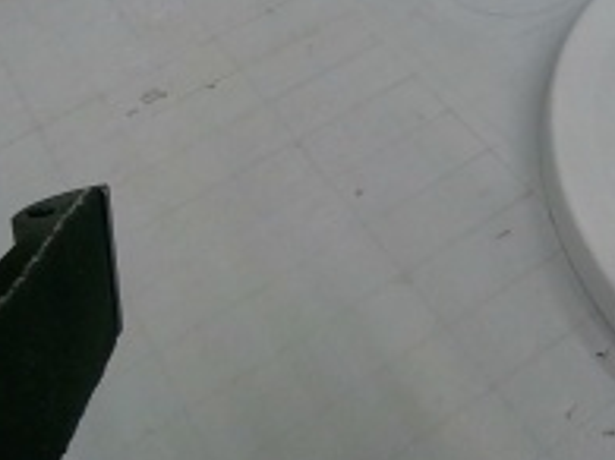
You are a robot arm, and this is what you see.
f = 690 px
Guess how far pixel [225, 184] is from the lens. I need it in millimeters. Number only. 218
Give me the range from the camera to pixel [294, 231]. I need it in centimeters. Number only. 20.7
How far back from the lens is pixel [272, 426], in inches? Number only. 7.0
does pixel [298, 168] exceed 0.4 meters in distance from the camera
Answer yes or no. no
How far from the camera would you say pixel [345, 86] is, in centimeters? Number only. 23.4
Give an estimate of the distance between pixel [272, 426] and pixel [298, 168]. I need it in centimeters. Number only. 8.1
